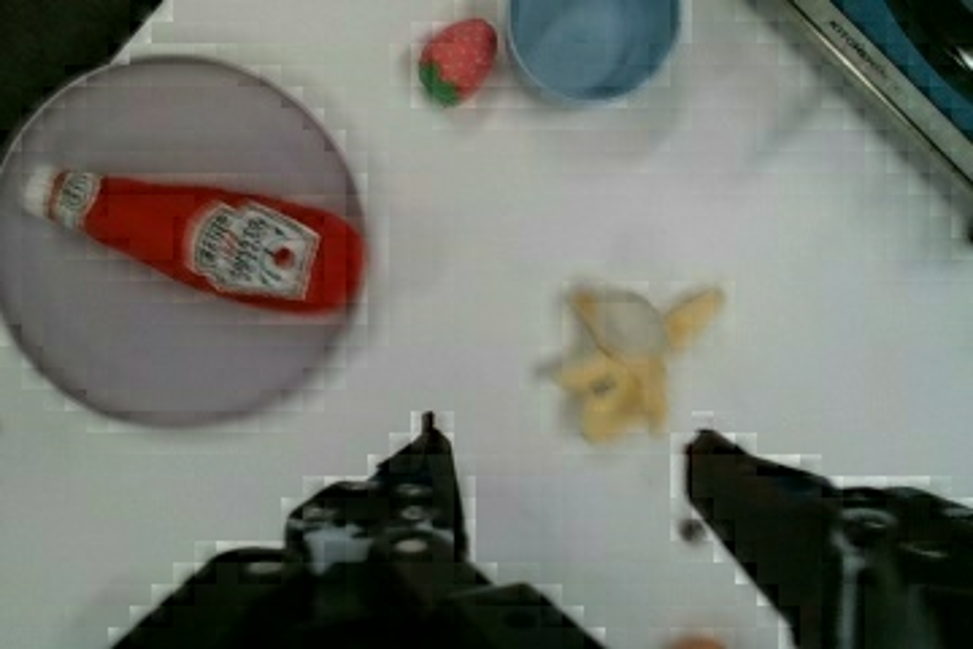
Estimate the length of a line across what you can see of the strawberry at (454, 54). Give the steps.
Actual size ~ 4.3 cm
Opposite edges: (436, 36), (482, 82)
Apparent size = sqrt((482 - 436)**2 + (82 - 36)**2) = 65 px
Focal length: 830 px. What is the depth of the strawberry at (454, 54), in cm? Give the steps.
Depth = focal length * actual size / apparent size = 830 * 4.3 / 65 = 54.9 cm
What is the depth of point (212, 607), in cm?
9.6
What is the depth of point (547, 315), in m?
0.564
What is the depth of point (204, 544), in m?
0.561
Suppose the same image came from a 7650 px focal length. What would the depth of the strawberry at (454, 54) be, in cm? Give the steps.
Depth = focal length * actual size / apparent size = 7650 * 4.3 / 65 = 506.1 cm
